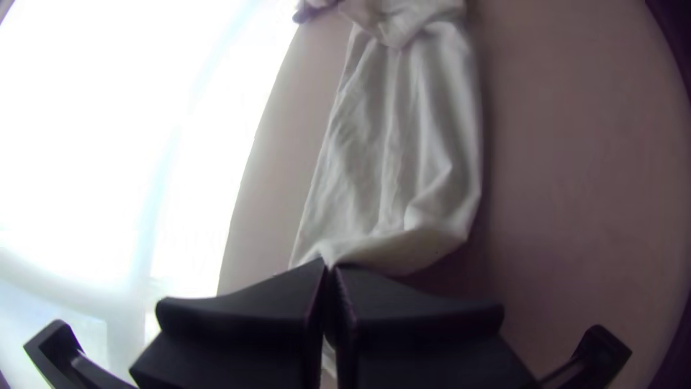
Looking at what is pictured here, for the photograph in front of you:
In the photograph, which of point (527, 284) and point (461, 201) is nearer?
point (527, 284)

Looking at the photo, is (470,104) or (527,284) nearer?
(527,284)

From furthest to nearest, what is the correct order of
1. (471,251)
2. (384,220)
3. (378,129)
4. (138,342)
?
(138,342), (378,129), (384,220), (471,251)

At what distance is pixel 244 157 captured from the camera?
1.570ft

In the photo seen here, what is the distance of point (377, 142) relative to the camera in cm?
21.9

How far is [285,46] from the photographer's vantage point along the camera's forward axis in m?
0.553

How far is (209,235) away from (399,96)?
19.15 inches

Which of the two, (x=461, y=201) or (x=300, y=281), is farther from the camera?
(x=461, y=201)

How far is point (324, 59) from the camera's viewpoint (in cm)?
36.8

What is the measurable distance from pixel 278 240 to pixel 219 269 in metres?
0.195

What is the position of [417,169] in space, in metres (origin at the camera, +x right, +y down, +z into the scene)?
(0.069, -0.023, 0.182)

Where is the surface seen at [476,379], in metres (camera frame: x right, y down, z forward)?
(0.025, 0.031, 0.028)

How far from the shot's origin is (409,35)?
21.5 cm

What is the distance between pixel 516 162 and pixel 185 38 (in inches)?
29.25

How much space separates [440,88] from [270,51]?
2.085 feet

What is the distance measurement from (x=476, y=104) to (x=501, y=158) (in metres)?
0.047

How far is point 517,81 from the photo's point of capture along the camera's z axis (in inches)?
5.55

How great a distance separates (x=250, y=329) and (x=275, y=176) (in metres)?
0.330

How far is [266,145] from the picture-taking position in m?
0.415

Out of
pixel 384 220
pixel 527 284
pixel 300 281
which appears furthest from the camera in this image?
pixel 384 220

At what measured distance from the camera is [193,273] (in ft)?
1.640

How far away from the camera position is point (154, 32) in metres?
0.420

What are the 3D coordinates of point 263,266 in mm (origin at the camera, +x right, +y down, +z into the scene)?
(-86, 89, 314)
